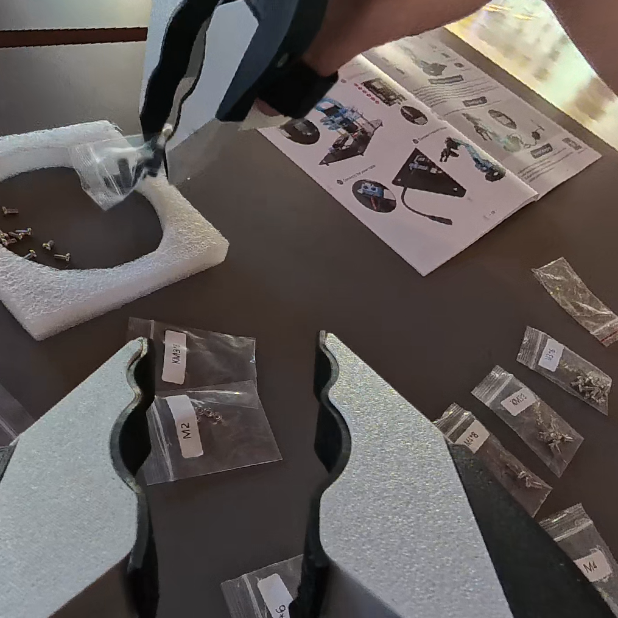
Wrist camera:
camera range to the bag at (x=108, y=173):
26.8 cm.
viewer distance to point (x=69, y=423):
9.0 cm.
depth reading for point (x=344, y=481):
8.2 cm.
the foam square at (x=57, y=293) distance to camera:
20.6 cm.
